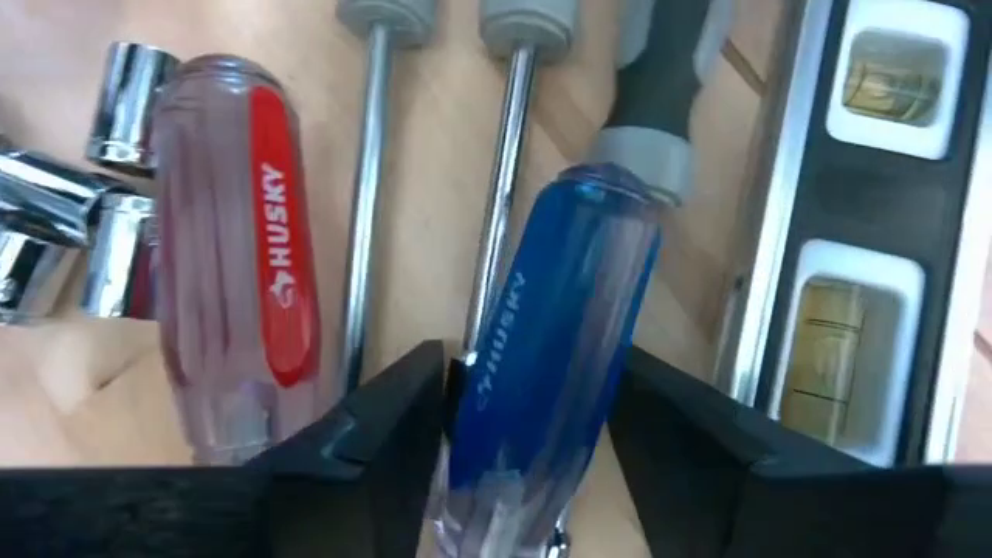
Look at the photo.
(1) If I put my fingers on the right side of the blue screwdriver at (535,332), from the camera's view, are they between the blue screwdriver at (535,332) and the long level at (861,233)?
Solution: yes
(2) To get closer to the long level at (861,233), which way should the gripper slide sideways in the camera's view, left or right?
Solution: right
